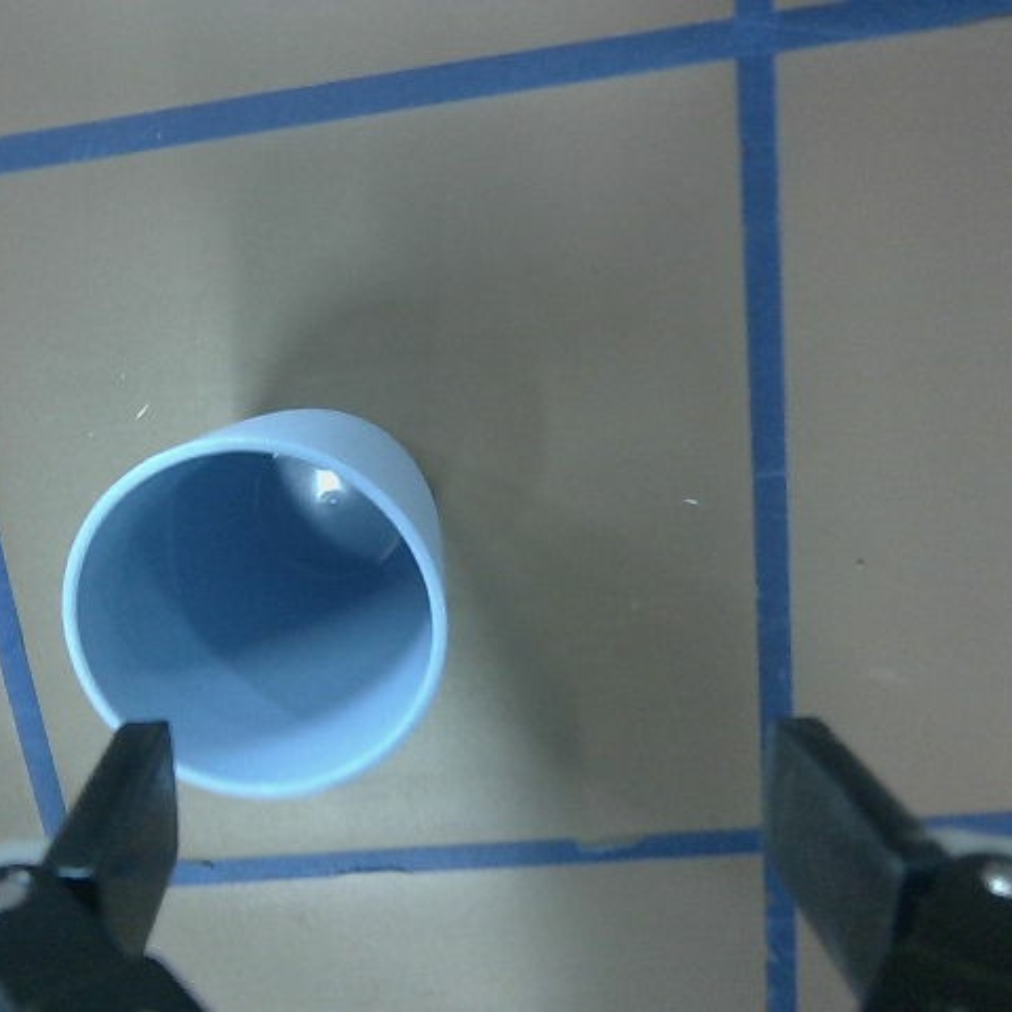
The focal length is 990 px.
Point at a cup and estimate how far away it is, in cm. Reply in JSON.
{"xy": [256, 589], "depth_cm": 28.4}
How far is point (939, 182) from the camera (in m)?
0.261
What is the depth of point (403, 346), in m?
0.285
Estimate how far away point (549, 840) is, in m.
0.321
